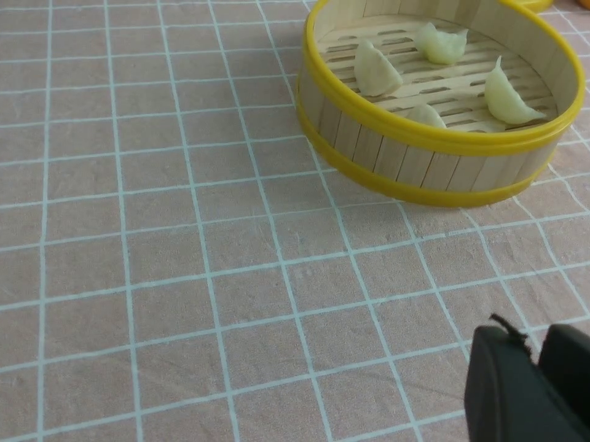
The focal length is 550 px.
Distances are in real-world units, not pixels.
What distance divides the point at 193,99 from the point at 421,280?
23.7cm

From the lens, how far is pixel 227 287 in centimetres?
34.9

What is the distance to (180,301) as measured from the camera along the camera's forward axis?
339mm

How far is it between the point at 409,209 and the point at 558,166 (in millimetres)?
146

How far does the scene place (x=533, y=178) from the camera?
0.42 metres

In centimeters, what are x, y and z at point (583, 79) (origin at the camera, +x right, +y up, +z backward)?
(22.3, 11.0, -42.6)

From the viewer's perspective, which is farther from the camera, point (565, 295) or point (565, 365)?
point (565, 295)

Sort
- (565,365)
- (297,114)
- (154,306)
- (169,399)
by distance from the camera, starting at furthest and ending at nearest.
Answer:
(297,114) > (154,306) > (169,399) > (565,365)

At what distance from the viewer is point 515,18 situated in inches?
18.67

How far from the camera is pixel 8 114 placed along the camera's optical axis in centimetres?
42.7

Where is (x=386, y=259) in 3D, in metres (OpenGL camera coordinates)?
(0.062, -0.027, -0.375)

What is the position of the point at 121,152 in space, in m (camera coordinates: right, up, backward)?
(-0.127, 0.050, -0.413)

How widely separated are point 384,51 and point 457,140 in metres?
0.16

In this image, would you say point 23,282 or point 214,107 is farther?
point 214,107

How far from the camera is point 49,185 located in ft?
1.27

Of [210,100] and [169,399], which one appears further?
[210,100]

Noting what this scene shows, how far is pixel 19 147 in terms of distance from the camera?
16.02 inches

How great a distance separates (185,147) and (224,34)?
15.6 cm

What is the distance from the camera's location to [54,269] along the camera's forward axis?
0.34m

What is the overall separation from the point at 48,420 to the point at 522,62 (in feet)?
1.46

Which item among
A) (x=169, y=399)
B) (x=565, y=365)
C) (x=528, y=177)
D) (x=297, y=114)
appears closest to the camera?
(x=565, y=365)

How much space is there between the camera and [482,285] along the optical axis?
369 mm

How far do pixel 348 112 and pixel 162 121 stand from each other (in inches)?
5.92
